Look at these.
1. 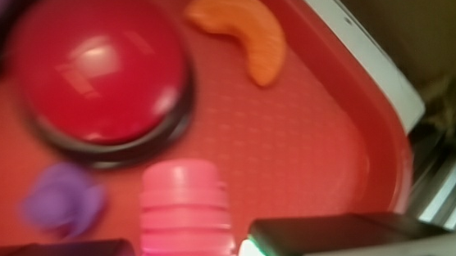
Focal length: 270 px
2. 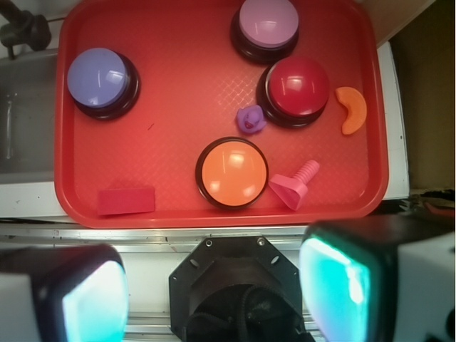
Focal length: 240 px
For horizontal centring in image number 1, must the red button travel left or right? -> right
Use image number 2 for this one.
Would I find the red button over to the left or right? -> right
